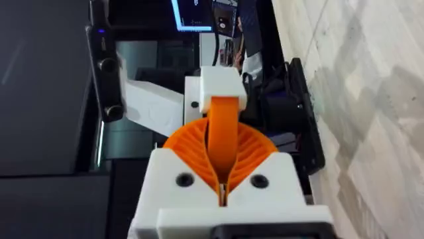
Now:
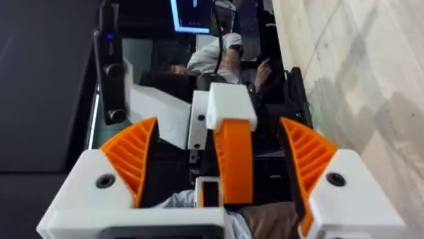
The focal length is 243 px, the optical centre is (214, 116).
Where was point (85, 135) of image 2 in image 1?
[95, 137]
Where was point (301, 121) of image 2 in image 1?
[302, 111]
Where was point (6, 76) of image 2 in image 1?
[16, 83]
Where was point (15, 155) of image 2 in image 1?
[27, 159]
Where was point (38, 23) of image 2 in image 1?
[43, 29]
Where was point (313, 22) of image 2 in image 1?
[311, 10]
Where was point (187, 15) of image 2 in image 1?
[188, 14]
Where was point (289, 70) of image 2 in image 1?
[289, 62]
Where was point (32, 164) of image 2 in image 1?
[43, 168]
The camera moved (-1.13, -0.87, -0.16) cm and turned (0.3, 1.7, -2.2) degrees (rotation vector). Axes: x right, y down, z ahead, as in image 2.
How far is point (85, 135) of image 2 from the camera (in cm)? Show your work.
Same point in image 1: (95, 137)
Lens distortion: small
Without the rotation = (95, 137) rotated by (-0.3, -1.7, 2.2) degrees = (85, 134)
Parallax in y = 134 − 135 = -1 px, too small to triangulate
Estimated depth ≈ 293.9 cm
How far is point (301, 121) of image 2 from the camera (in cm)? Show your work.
Same point in image 1: (302, 111)
Lens distortion: small
Without the rotation = (302, 111) rotated by (-0.3, -1.7, 2.2) degrees = (294, 116)
Parallax in x = 294 − 301 = -7 px, too small to triangulate
Estimated depth ≈ 39.7 cm
